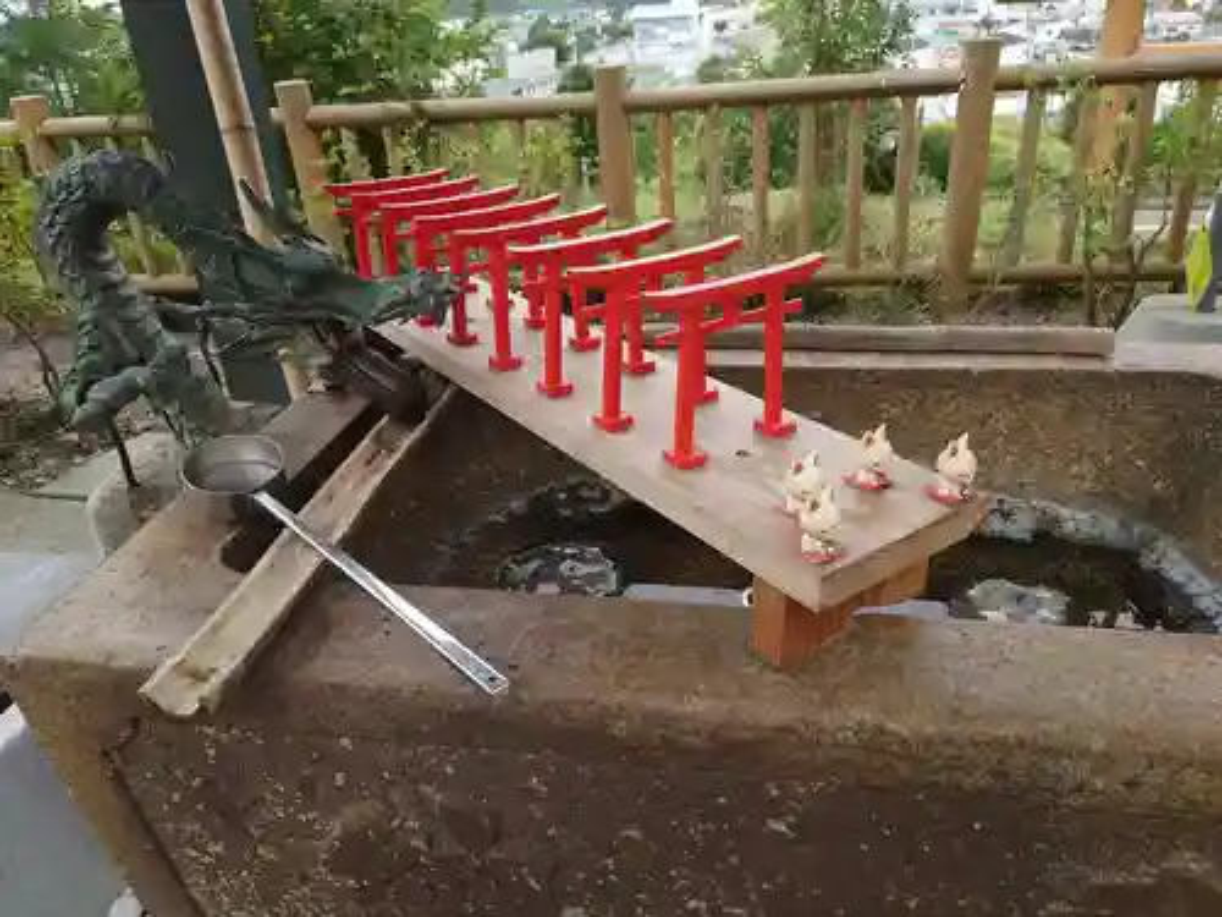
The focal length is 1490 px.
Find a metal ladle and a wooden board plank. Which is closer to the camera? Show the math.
Metal ladle: at (267, 470), depth: about 183.9 cm
Wooden board plank: at (729, 470), depth: about 165.6 cm
Compare the depths: 165.6 < 183.9
Closer: wooden board plank
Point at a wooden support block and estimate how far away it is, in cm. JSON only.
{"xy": [817, 627], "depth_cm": 152.0}
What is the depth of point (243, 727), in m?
1.572
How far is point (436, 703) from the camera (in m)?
1.523
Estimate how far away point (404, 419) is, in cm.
203.8
